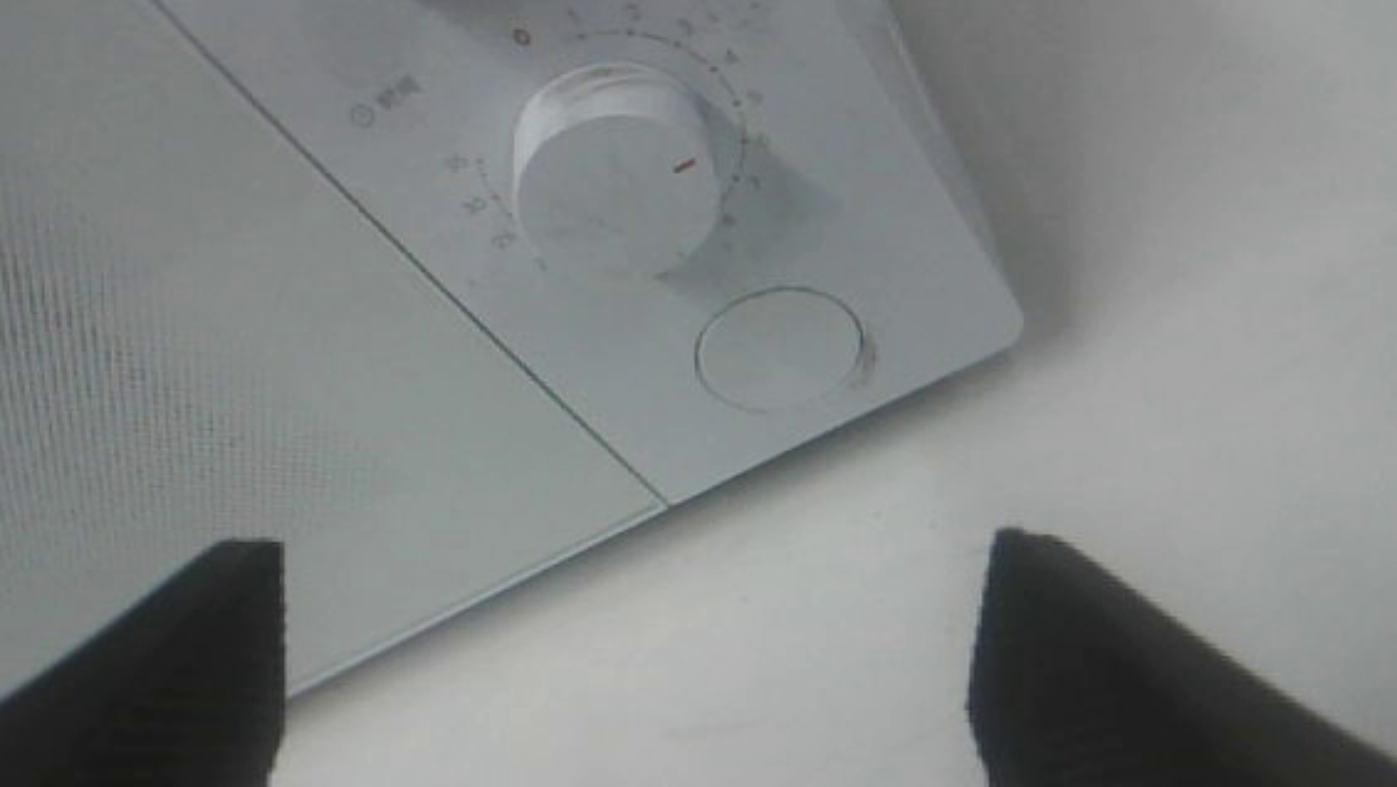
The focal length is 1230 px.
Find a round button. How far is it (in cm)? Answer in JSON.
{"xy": [780, 350], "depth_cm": 26.2}
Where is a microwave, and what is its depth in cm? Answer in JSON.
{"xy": [399, 167], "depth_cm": 22.9}
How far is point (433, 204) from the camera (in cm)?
23.5
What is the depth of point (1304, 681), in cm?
20.7
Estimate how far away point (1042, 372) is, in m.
0.281
